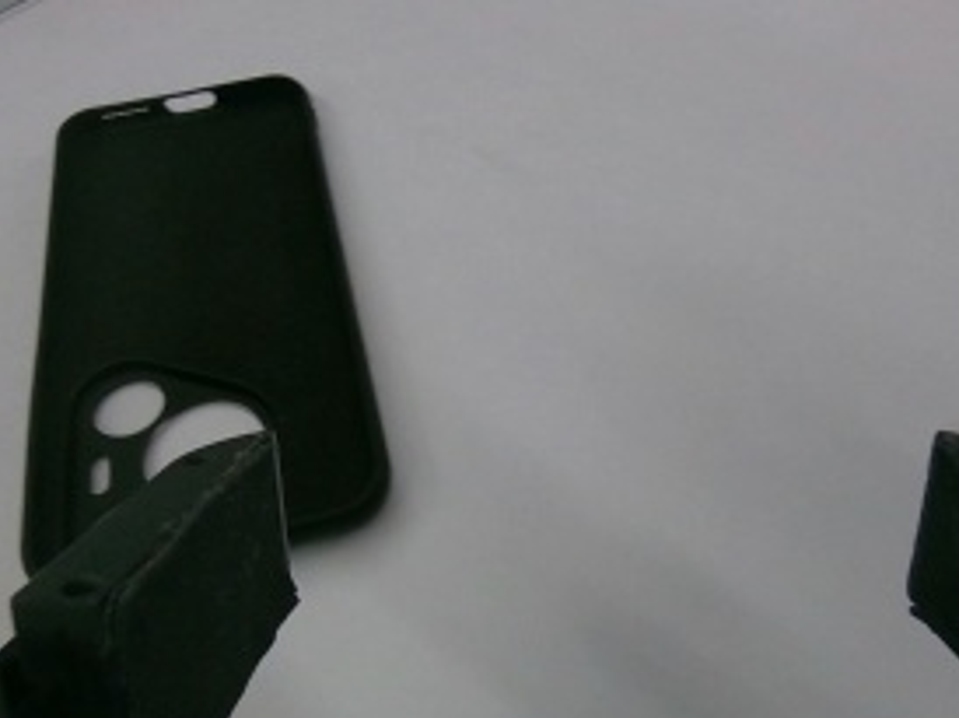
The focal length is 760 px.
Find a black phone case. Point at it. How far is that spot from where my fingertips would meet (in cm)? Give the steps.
Where the fingertips would meet: pixel (590, 478), depth ≈ 11.2 cm
Black phone case: pixel (194, 292), depth ≈ 21.1 cm
Forward = object depth - fingertip depth = 21.1 - 11.2 = 9.9 cm
Right of the fingertips ≈ -10.2 cm
Down from the fingertips ≈ -4.4 cm
Distance = sqrt(forward^2 + right^2 + down^2) = sqrt(9.9^2 + (-10.2)^2 + (-4.4)^2) = 14.9 cm
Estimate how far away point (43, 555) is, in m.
0.169
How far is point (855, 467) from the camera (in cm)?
18.2
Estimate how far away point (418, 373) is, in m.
0.198
